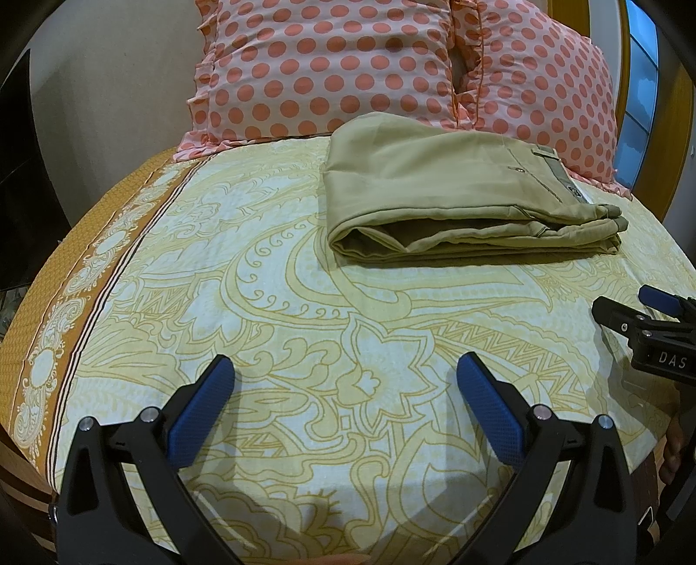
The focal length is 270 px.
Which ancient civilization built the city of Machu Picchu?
Machu Picchu was built by the Inca civilization.

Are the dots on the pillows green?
No, they are orange-pink.

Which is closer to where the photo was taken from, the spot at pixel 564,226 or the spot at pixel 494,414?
The spot at pixel 494,414.

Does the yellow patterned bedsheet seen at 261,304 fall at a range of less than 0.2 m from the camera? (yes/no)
Yes.

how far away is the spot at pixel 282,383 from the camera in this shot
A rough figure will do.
0.10 m.

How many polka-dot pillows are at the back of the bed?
Two

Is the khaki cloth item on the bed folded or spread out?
The khaki cloth item is folded.

